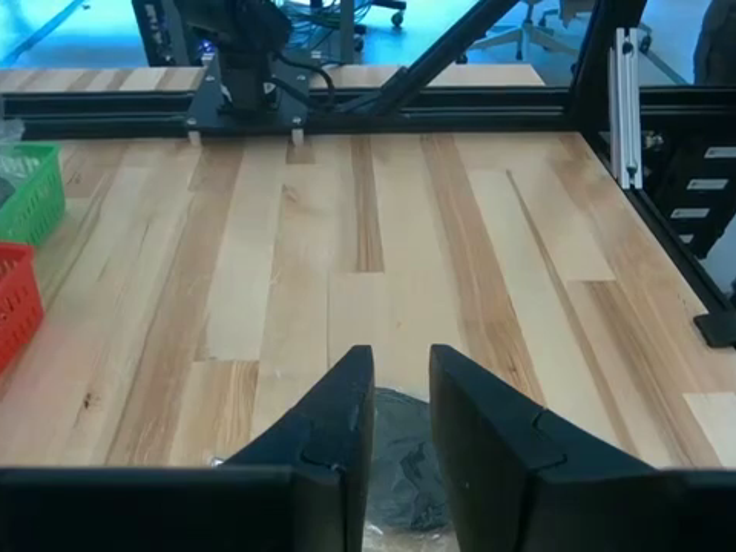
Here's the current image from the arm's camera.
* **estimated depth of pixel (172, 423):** 0.288 meters
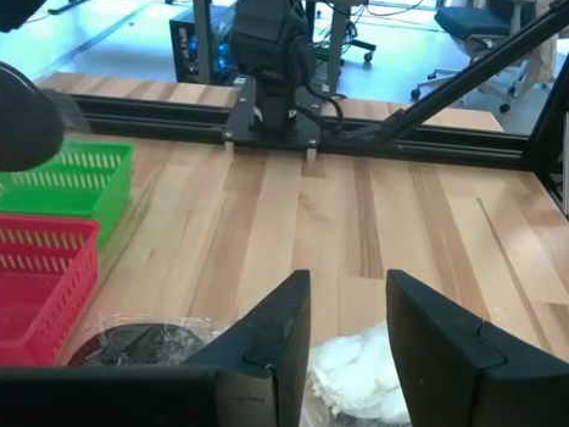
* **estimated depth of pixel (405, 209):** 0.437 meters
